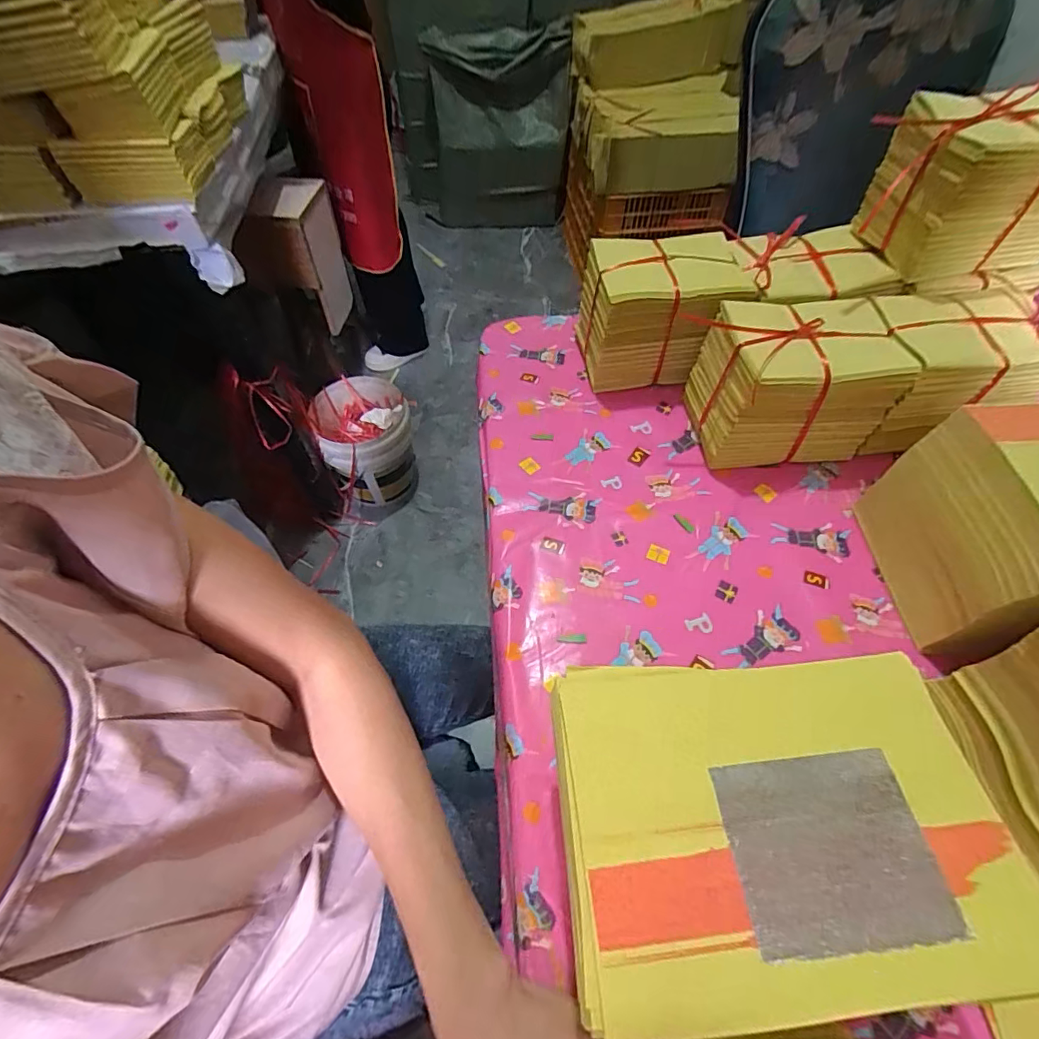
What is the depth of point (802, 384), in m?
0.501
